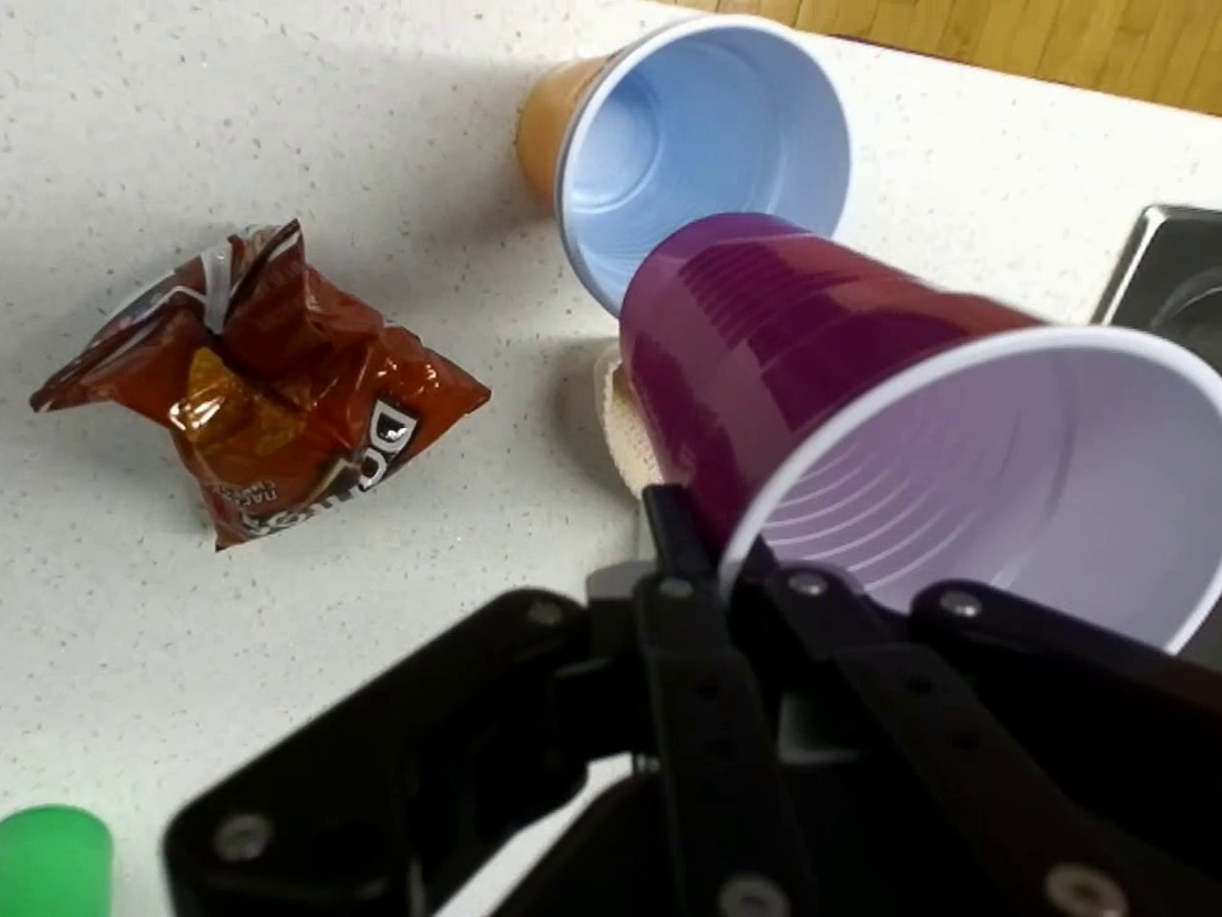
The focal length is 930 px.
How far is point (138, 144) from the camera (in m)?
0.342
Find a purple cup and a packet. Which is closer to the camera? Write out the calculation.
Purple cup: at (928, 437), depth: about 20.4 cm
Packet: at (301, 396), depth: about 32.8 cm
Comparison: 20.4 < 32.8
Closer: purple cup
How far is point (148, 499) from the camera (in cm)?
40.3
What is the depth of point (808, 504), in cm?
21.7
